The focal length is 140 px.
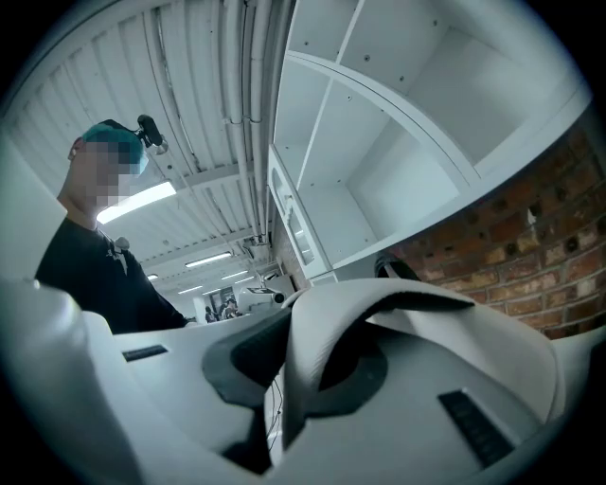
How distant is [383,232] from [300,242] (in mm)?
353

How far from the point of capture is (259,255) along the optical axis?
12.754 ft

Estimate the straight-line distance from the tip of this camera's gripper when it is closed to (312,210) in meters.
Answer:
0.44

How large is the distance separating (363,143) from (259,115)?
39.20 inches

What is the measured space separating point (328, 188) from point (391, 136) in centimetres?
30.1

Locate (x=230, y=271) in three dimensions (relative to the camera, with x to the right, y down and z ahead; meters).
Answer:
(-2.144, 0.964, 4.049)

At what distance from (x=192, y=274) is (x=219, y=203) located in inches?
113.03

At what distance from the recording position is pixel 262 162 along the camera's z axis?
4.724 ft

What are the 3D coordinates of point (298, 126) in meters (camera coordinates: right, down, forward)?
(-0.012, -0.525, 0.565)

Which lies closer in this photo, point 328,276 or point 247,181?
point 328,276

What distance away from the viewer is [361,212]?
0.57m

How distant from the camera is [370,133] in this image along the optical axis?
36.0 centimetres

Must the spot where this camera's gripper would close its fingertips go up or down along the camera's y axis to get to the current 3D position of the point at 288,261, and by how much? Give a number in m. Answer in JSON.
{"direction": "down", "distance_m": 0.379}

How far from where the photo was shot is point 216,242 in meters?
3.19

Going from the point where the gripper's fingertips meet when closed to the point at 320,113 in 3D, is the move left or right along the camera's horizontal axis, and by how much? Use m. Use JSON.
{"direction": "right", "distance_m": 0.051}

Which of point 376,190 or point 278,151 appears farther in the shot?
point 278,151

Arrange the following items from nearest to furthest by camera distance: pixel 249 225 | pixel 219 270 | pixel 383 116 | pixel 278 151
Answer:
1. pixel 383 116
2. pixel 278 151
3. pixel 249 225
4. pixel 219 270

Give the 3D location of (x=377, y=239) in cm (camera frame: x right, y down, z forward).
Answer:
(30.3, -0.2, 53.4)

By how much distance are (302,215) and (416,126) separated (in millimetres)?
411

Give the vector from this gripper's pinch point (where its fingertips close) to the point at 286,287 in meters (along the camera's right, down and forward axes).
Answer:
(-0.281, 0.875, 2.587)

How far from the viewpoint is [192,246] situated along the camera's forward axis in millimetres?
3006

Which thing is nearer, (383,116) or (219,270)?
(383,116)

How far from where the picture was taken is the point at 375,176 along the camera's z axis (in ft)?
1.49

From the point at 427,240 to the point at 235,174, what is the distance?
1.95 meters

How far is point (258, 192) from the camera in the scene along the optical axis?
1835 mm

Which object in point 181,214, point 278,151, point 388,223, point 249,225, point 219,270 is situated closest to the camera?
point 388,223

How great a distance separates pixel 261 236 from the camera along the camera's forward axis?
10.848ft
